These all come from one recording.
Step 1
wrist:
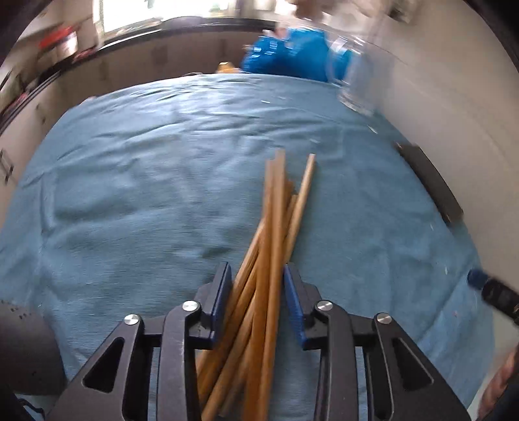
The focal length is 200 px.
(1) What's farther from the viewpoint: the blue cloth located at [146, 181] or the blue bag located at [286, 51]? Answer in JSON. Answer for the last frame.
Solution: {"value": "blue bag"}
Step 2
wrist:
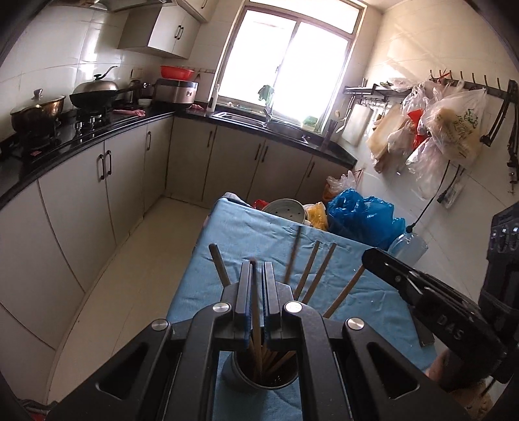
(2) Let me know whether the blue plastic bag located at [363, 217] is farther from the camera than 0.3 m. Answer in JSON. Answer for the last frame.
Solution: {"value": true}
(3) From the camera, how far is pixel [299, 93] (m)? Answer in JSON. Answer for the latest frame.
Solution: {"value_m": 1.655}
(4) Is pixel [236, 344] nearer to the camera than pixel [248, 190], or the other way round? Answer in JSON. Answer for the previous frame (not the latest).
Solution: {"value": "pixel [236, 344]"}
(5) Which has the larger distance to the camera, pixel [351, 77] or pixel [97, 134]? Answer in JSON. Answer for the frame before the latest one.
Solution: {"value": "pixel [351, 77]"}
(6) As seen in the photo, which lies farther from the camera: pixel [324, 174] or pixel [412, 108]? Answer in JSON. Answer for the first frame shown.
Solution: {"value": "pixel [412, 108]"}
